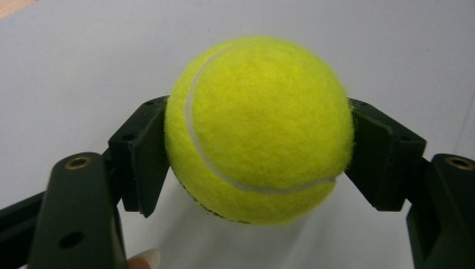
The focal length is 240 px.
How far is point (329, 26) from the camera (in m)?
0.203
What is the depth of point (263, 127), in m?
0.076
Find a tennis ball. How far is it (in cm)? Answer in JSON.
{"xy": [259, 126], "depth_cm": 7.7}
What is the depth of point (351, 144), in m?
0.091
